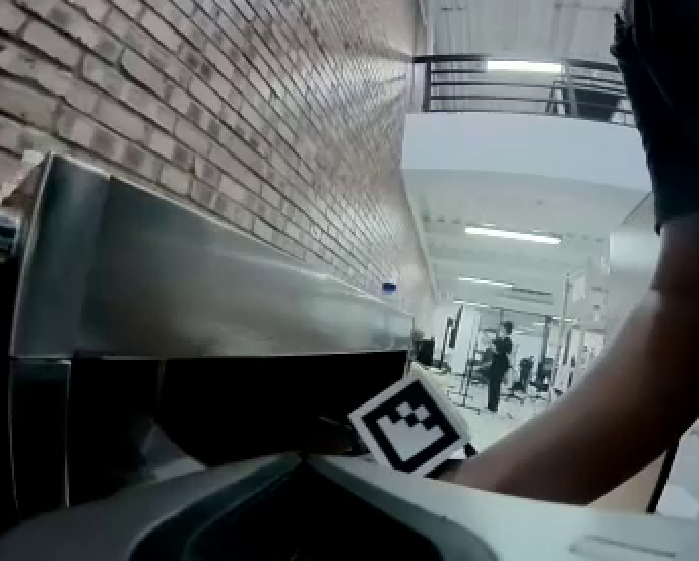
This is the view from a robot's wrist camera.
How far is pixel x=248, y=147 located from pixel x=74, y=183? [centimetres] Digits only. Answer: 87.5
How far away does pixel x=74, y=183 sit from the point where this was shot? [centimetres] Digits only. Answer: 8.7
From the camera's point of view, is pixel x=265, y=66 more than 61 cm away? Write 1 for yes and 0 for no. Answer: 1
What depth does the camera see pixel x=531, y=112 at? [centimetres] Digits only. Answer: 260.0
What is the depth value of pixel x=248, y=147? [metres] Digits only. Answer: 0.859
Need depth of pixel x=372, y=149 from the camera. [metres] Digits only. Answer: 1.998
